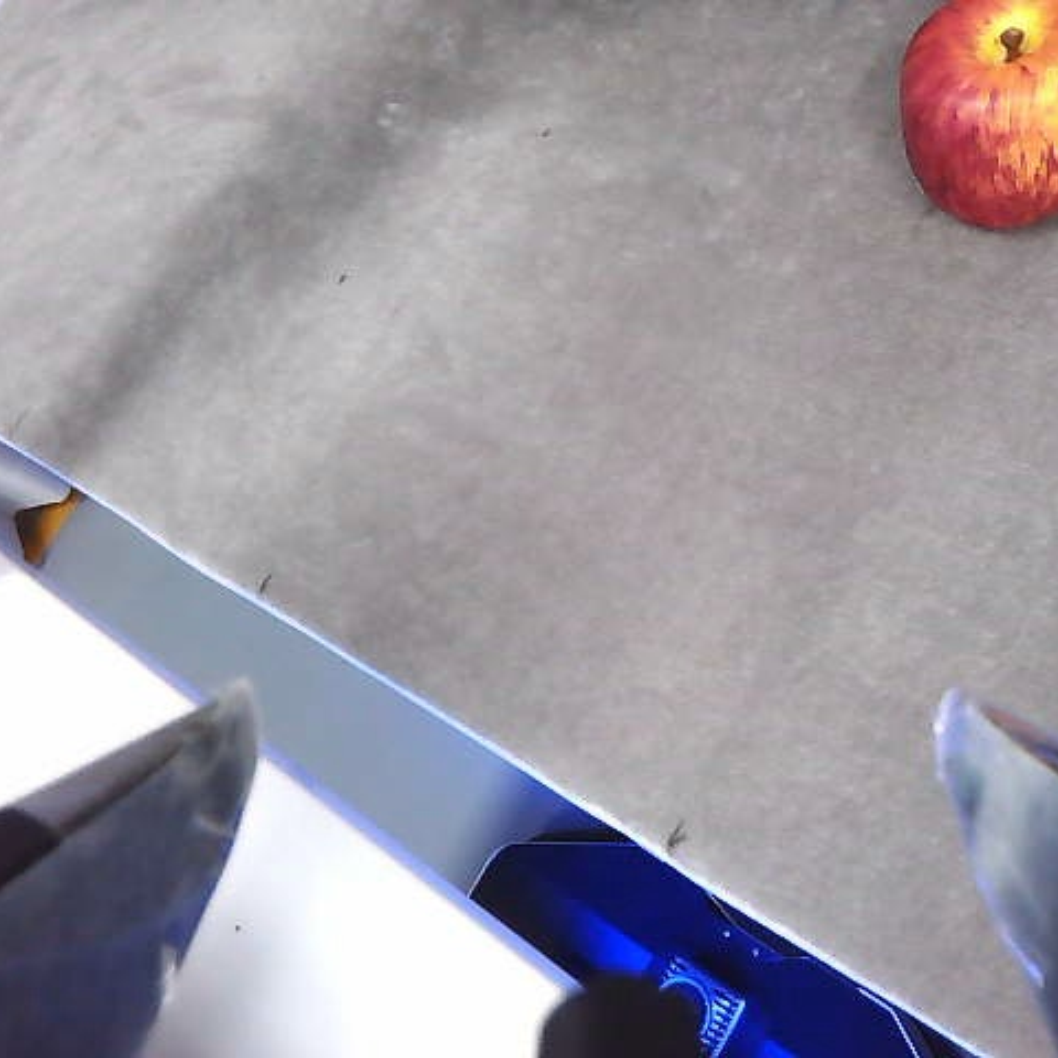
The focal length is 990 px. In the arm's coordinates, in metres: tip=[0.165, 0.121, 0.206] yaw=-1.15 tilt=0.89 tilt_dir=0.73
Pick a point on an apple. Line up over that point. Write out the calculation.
Apple: pixel (1012, 82)
Where the gripper would land: (830, 893)
Gap right in the picture ≈ 0.088 m
Gap up in the picture ≈ 0.224 m
Picture right, in the arm's axes = (cos(yaw), sin(yaw)) = (cos(-1.15), sin(-1.15)) = (0.408, -0.913)
Picture up, in the arm's axes = (-sin(yaw), cos(yaw)) = (0.913, 0.408)
Move = gap right * picture right + gap up * picture up = 0.088 * (0.408, -0.913) + 0.224 * (0.913, 0.408) = (0.240, 0.011) m
New position = tip + move = (0.165, 0.121) + (0.240, 0.011) = (0.405, 0.132) m
Length of the move = sqrt(0.240^2 + 0.011^2) = 0.240 m
Lined up to begin with (within 0.02 m)? 0.240 >= 0.02, so no
